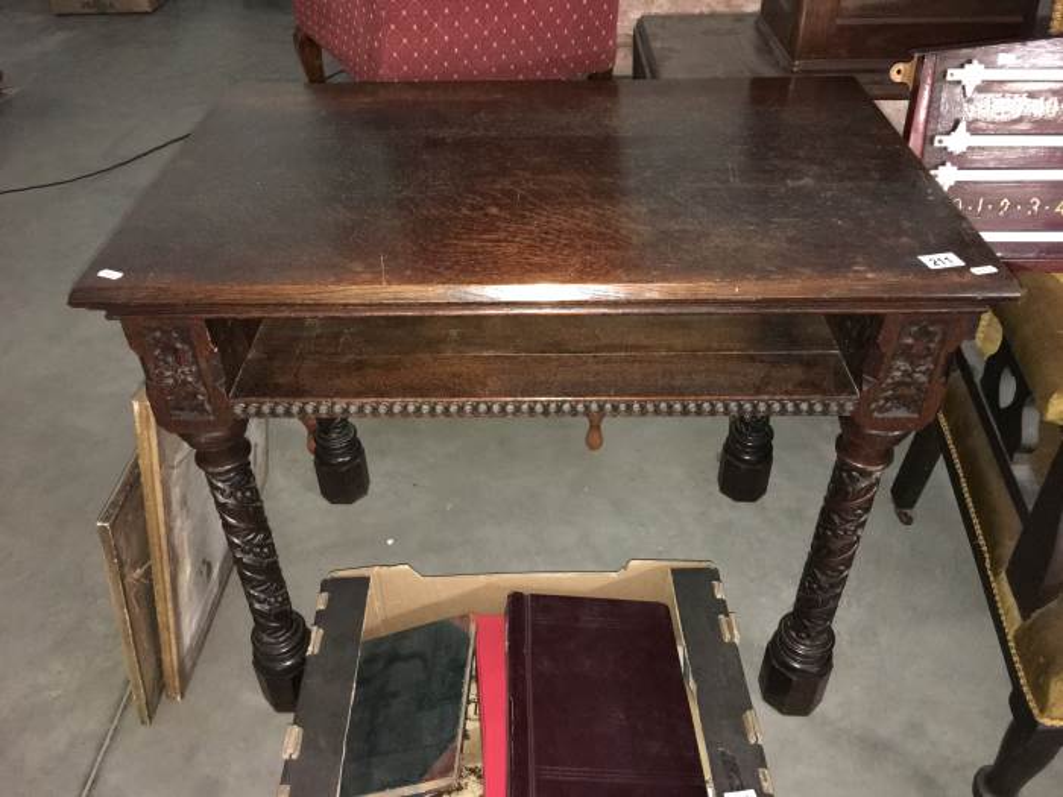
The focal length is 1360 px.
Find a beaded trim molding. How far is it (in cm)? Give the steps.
Location: (542, 409)
Edges: (233, 409), (852, 409)
Size in pixels = 852 - 233 = 619 px
Real size ≈ 67.6 cm
Distance = focal length × real size / size in pixels = 1360 × 67.6 / 619 = 148.5 cm
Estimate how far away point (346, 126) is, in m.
1.66
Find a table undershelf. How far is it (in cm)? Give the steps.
Location: (541, 365)
Edges: (240, 369), (842, 365)
Size in pixels = √((842 - 240)² + (369 - 365)²) = 602 px
Real size ≈ 67.0 cm
Distance = focal length × real size / size in pixels = 1360 × 67.0 / 602 = 151.4 cm
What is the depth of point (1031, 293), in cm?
177.4
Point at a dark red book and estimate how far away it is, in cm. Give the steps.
Location: (597, 700)
Edges: (536, 595), (652, 794)
Size in pixels = √((652 - 536)² + (794 - 595)²) = 230 px
Real size ≈ 27.6 cm
Distance = focal length × real size / size in pixels = 1360 × 27.6 / 230 = 163.2 cm
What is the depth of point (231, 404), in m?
1.48
